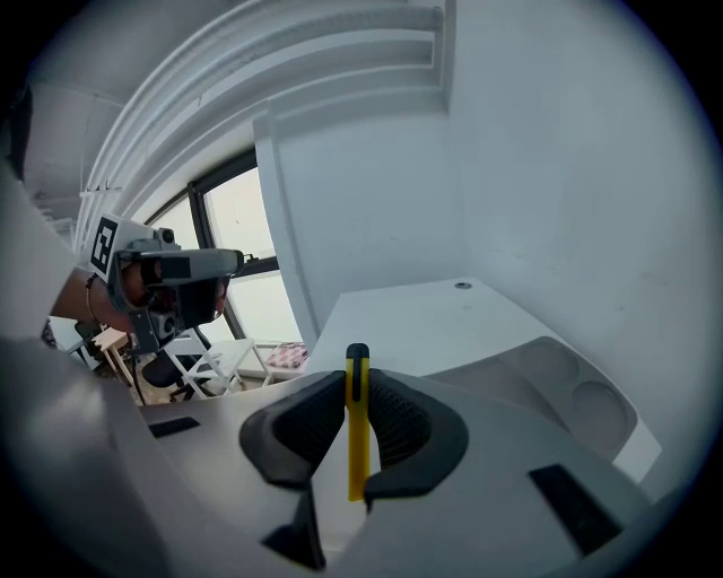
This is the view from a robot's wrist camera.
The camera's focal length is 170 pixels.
What distance is the spot near (358,435) from the camera at? Spell it out.
Answer:
Nine centimetres.
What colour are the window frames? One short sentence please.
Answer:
The window frames are black.
Tell me the distance from the camera to the spot at (208,255). Spell it out.
Answer:
Twelve centimetres.
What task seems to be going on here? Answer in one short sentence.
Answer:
The gripper is holding a slim yellow and black item over a white work surface, probably to move or place it.
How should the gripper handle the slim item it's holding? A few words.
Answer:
Firm grip, keep it upright
